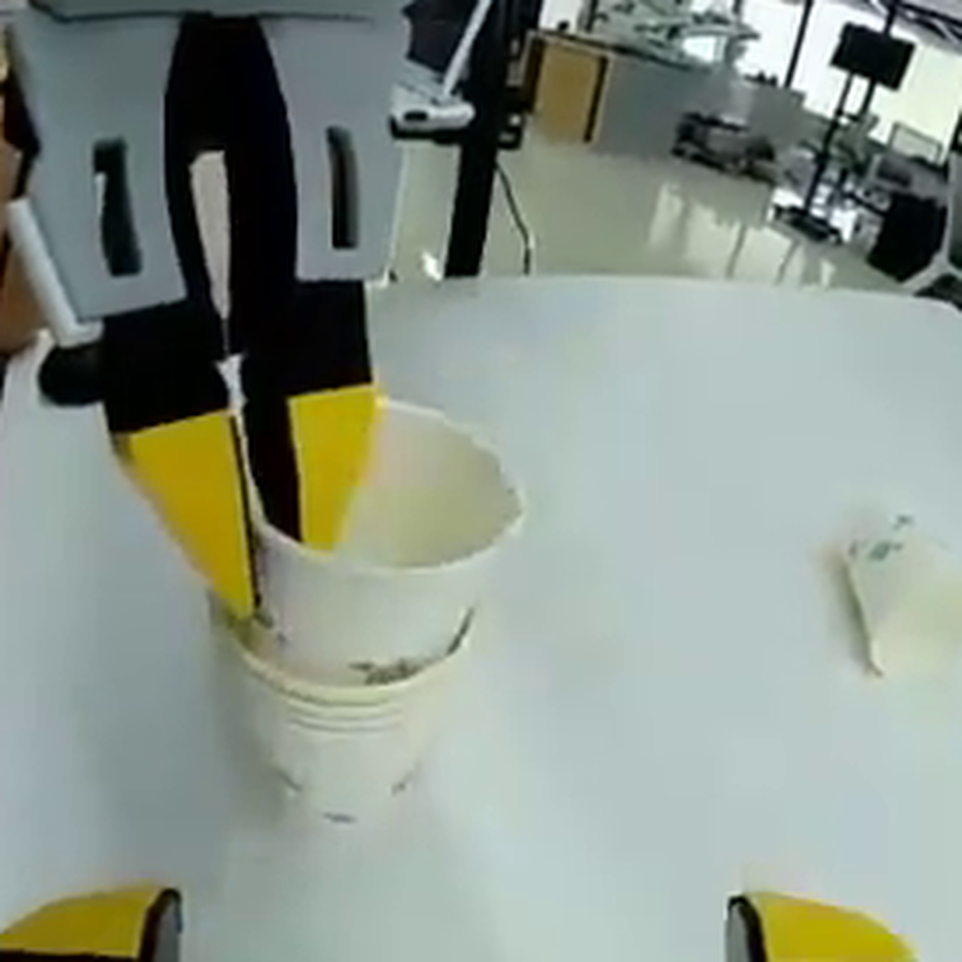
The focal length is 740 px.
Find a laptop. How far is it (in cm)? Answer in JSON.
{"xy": [449, 15], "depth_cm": 42.7}
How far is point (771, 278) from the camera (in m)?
2.918
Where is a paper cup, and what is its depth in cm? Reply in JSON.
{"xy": [362, 610], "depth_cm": 15.9}
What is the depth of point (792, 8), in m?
3.986
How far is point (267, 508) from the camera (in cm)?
16.2
